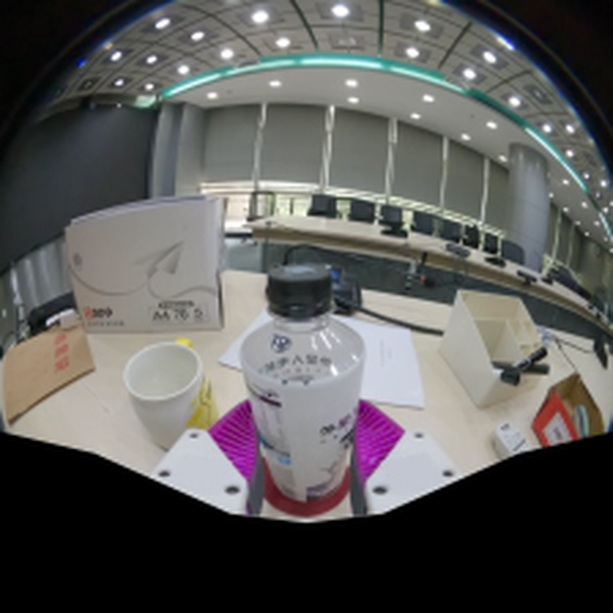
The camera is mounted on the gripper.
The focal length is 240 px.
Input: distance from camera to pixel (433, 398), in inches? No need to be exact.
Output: 11 inches.
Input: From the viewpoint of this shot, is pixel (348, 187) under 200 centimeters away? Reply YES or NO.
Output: NO.
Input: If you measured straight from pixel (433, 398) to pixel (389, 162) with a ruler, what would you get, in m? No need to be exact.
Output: 5.18 meters.
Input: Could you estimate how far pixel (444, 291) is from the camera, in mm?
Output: 2206 millimeters.
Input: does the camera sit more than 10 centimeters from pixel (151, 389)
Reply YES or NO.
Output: YES.
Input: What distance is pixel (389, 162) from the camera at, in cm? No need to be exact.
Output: 414 centimeters.
